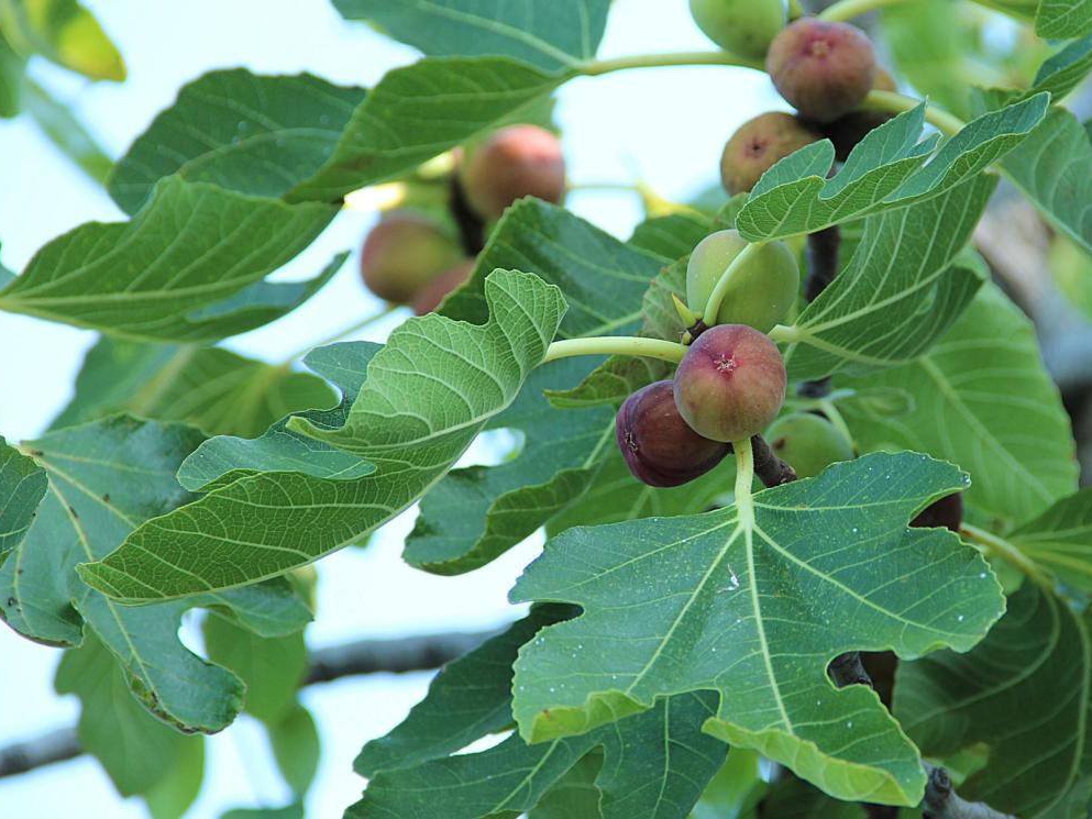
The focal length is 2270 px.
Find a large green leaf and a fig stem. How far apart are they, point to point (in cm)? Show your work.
Large green leaf: pixel (761, 617), depth ≈ 74.5 cm
Fig stem: pixel (668, 62), depth ≈ 97.1 cm
Difference in the image plane ≈ 22.0 cm
Depth difference = 97.1 − 74.5 = 22.6 cm
Total distance = √(difference in the image plane² + depth difference²) = √(22.0² + 22.6²) = 31.5 cm
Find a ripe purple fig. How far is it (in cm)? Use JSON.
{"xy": [730, 383], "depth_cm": 74.9}
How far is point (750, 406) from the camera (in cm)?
75.5
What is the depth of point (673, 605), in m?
0.751
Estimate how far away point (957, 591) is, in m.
0.722
